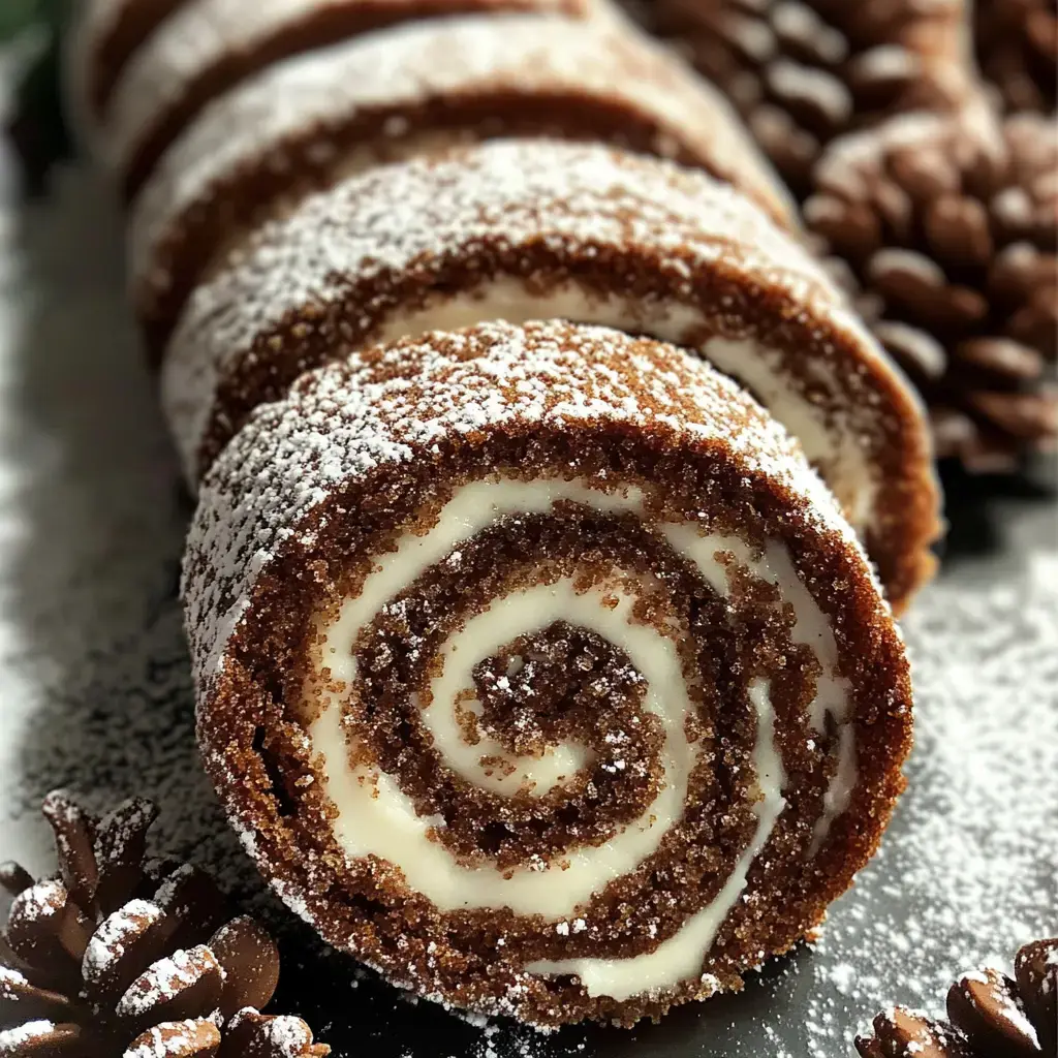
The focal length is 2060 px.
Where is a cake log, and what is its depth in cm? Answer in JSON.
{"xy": [564, 272], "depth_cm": 24.6}
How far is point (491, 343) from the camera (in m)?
0.23
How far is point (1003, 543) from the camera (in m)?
0.32
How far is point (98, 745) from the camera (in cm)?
27.3
